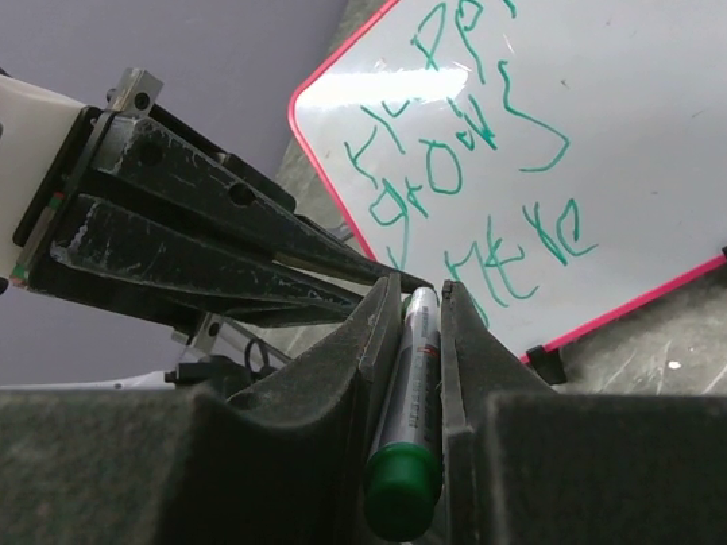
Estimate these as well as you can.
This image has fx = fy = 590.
| fingers to the whiteboard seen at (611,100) forward along the gripper's pointing direction | 22 cm |
| measured fingertip distance to the green cap | 8 cm |
| the whiteboard lateral displacement from the gripper axis | 11 cm right |
